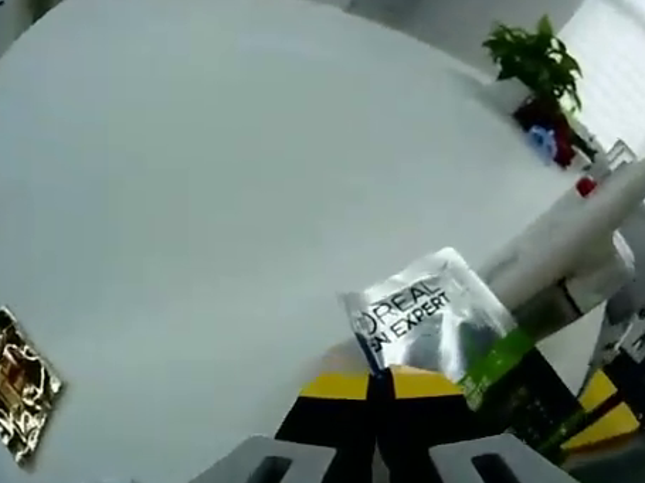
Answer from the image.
<question>Report the depth value at the silver sachet near <428, 316>.</question>
<answer>14.1 cm.</answer>
<question>What's the depth of the white counter near <199, 200> in this frame?</question>
<answer>18.3 cm.</answer>
<question>depth of the spot at pixel <530, 176></question>
<answer>49.1 cm.</answer>
<question>How far from the camera would you say the spot at pixel <184, 150> is?</question>
<answer>20.2 cm.</answer>
<question>The spot at pixel <199, 179> or the spot at pixel <138, 367>: which one is farther away from the camera?</question>
<answer>The spot at pixel <199, 179>.</answer>
<question>Where along the depth axis is the spot at pixel <583, 44>, counting from the camera?</question>
<answer>121.2 cm.</answer>
<question>which is nearer, the spot at pixel <370, 16> or the spot at pixel <346, 266></question>
<answer>The spot at pixel <346, 266>.</answer>
